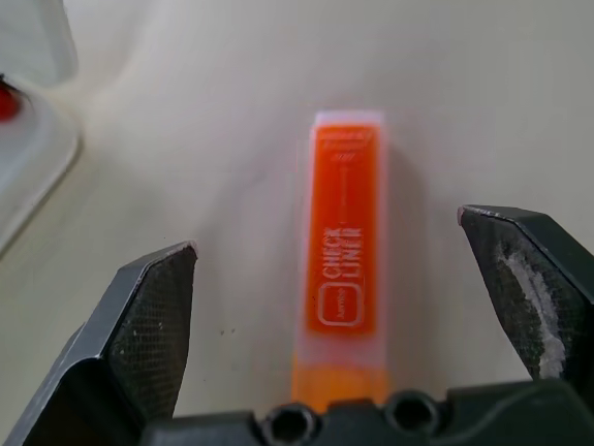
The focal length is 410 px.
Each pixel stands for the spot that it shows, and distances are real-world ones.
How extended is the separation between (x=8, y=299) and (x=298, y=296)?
0.307ft

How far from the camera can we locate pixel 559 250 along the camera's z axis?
0.069m

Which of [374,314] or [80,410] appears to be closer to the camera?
[80,410]

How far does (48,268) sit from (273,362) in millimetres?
80

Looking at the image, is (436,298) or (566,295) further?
(436,298)

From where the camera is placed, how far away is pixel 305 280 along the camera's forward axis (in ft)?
0.356

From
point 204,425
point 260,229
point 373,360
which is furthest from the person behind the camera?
point 260,229

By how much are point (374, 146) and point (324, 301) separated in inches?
1.86

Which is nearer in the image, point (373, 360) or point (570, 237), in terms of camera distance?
point (570, 237)

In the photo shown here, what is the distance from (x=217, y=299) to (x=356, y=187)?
0.173 ft

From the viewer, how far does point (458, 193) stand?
0.126 metres

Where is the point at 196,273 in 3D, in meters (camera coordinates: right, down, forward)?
(-0.031, 0.015, 0.125)

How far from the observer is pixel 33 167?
0.460 ft

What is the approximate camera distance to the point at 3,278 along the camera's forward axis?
0.131 m

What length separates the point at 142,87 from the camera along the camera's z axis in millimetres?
153

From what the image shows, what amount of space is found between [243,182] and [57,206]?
6.5 cm

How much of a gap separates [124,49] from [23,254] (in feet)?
0.284

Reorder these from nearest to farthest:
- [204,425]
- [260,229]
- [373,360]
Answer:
[204,425] → [373,360] → [260,229]

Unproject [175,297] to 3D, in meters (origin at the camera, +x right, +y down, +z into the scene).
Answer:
(-0.026, 0.016, 0.088)

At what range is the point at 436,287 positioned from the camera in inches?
4.60

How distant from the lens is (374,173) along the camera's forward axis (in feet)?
0.378

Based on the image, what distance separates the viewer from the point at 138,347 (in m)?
0.069

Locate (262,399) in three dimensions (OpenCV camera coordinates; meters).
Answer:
(-0.009, 0.048, 0.111)
